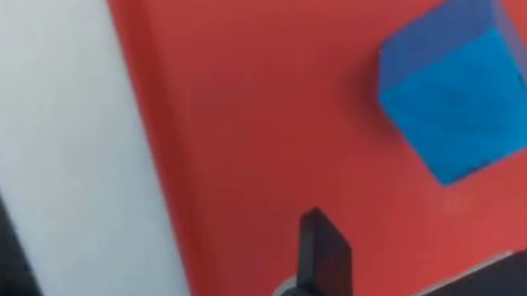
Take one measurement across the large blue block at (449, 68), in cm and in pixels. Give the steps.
Physical size ≈ 6.4 cm
Edges: (421, 18), (499, 158)
Size in pixels = √((499 - 421)² + (158 - 18)²) = 160 px
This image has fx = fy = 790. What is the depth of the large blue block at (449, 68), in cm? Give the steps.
Distance from the camera = focal length × physical size / size in pixels = 790 × 6.4 / 160 = 31.6 cm
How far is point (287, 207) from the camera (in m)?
0.39
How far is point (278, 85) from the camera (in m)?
0.35
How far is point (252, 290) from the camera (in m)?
0.43
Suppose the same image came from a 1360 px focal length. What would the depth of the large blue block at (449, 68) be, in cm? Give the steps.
Distance from the camera = focal length × physical size / size in pixels = 1360 × 6.4 / 160 = 54.4 cm
